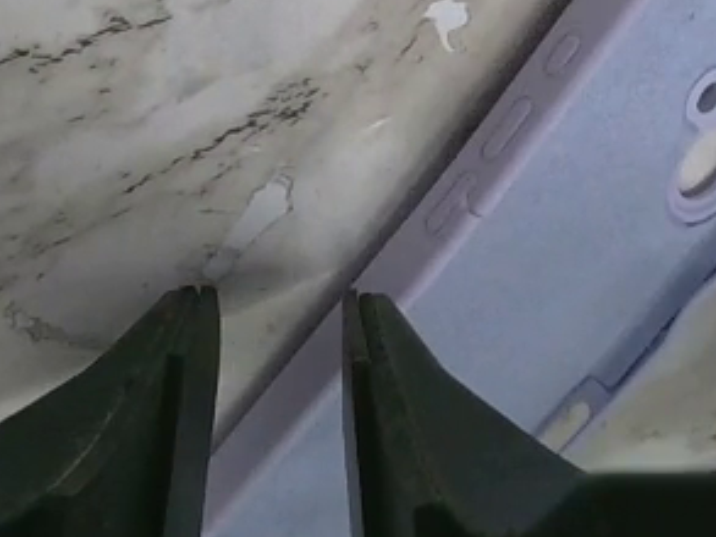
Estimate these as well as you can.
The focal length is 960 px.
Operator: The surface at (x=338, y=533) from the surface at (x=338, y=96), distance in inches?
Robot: Around 4.1 in.
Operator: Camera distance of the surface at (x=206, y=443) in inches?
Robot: Around 5.3 in.
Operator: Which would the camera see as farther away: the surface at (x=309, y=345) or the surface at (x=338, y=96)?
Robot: The surface at (x=309, y=345).
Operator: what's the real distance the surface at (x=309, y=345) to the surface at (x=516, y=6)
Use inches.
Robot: Around 2.6 in.
